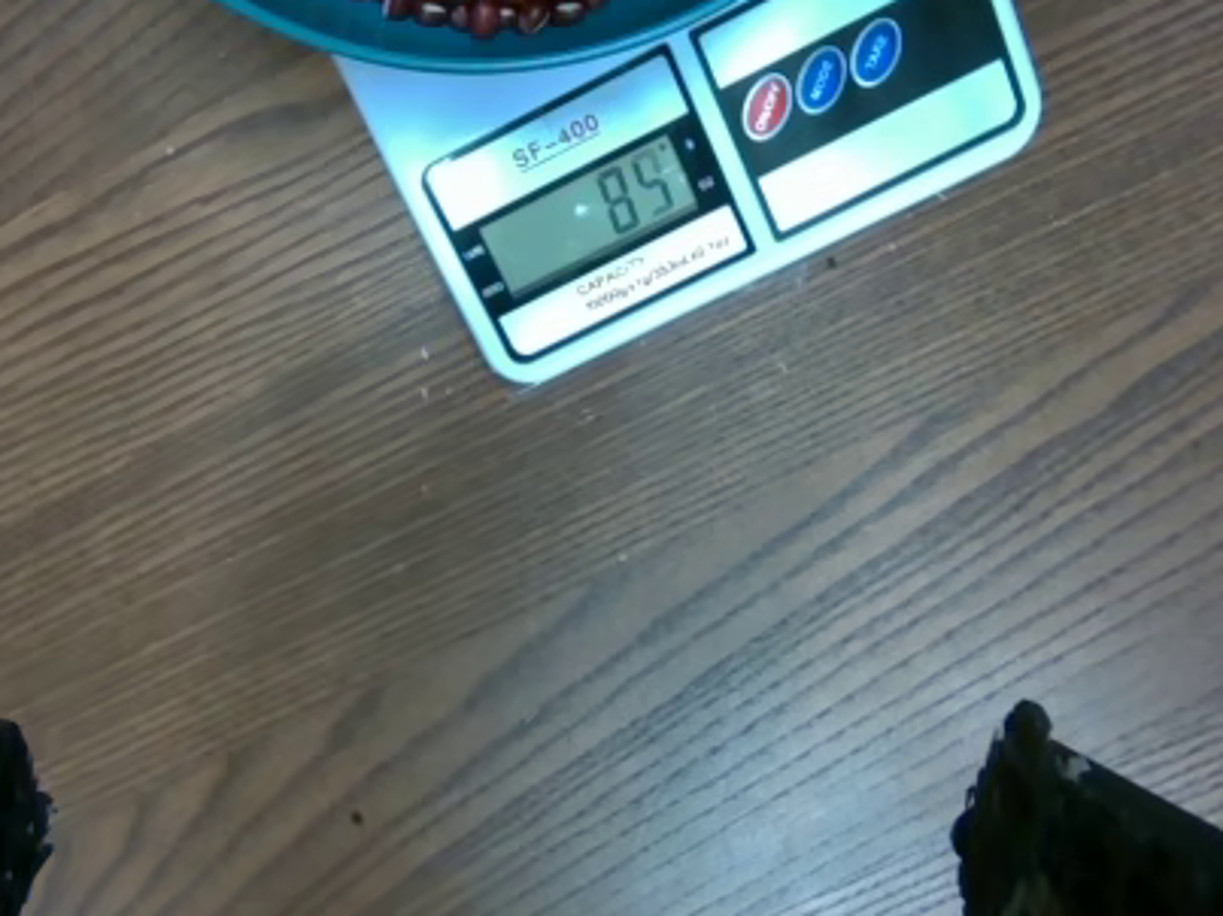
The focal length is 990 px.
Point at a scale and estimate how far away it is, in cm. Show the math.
Location: (623, 180)
Opposite edges: (419, 229), (1022, 31)
Size in the image = sqrt((1022 - 419)^2 + (229 - 31)^2) = 635 px
True size ≈ 15.5 cm
Distance = focal length * true size / size in the image = 990 * 15.5 / 635 = 24.2 cm
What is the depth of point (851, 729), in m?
0.290
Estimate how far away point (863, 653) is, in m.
0.286
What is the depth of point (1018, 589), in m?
0.281
